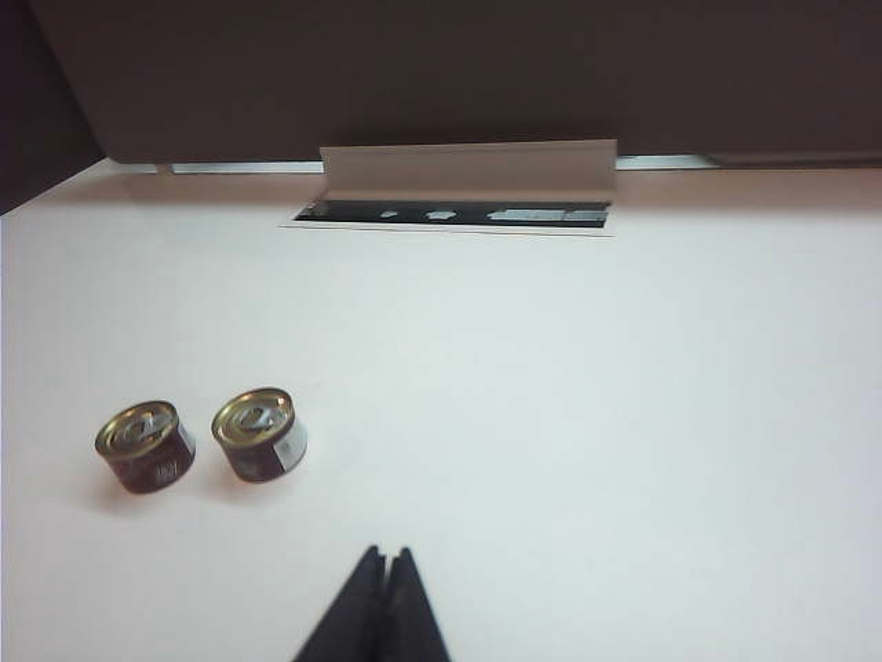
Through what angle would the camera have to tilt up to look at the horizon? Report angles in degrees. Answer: 35
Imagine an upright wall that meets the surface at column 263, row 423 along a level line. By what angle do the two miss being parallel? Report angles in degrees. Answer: 89
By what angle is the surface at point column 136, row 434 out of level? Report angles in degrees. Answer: 1
